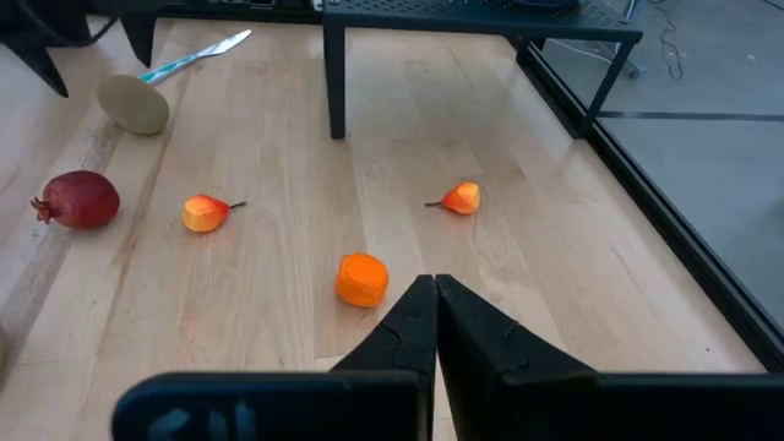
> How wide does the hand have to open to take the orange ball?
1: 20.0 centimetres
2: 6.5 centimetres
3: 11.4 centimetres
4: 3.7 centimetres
4: 3.7 centimetres
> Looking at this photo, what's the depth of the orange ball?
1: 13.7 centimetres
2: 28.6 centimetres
2: 28.6 centimetres
